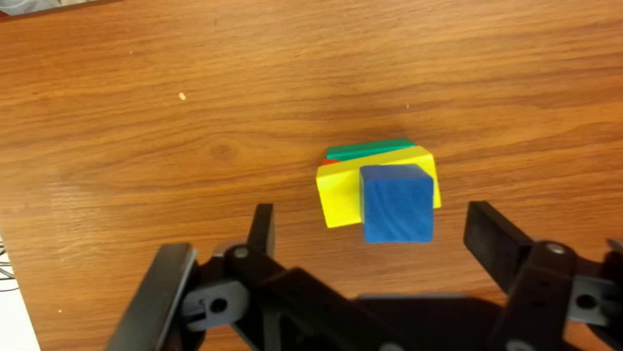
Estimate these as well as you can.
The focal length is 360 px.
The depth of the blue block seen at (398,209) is 17.0 centimetres.
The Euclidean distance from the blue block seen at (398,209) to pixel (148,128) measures 20.9 centimetres.
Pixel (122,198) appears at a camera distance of 29.6 centimetres.
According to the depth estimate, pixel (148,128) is 28.0 centimetres from the camera.
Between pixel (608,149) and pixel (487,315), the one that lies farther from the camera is pixel (608,149).
